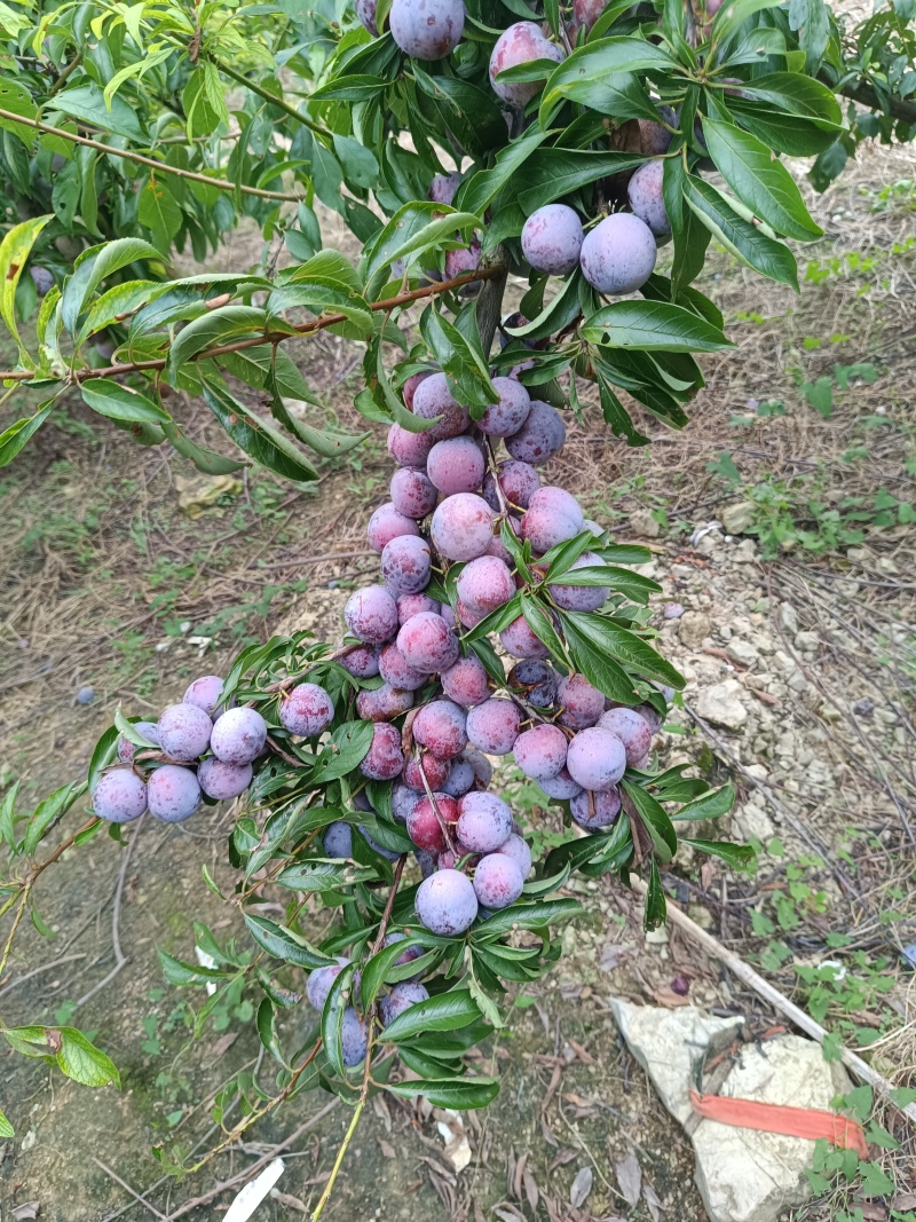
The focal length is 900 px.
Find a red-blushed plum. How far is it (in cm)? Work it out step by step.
Position in the image: (618, 254)
Opposite edges: (603, 292), (634, 217)
Size in pixels = sqrt((634 - 603)**2 + (292 - 217)**2) = 81 px
Actual size ~ 4.4 cm
Depth = focal length * actual size / size in pixels = 900 * 4.4 / 81 = 48.9 cm
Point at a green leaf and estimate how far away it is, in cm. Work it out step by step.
Position in the image: (654, 328)
Opposite edges: (586, 322), (731, 341)
Size in pixels = sqrt((731 - 586)**2 + (341 - 322)**2) = 146 px
Actual size ~ 7.7 cm
Depth = focal length * actual size / size in pixels = 900 * 7.7 / 146 = 47.5 cm
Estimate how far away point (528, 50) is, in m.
0.495
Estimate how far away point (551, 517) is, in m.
0.546
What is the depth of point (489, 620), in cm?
52.2
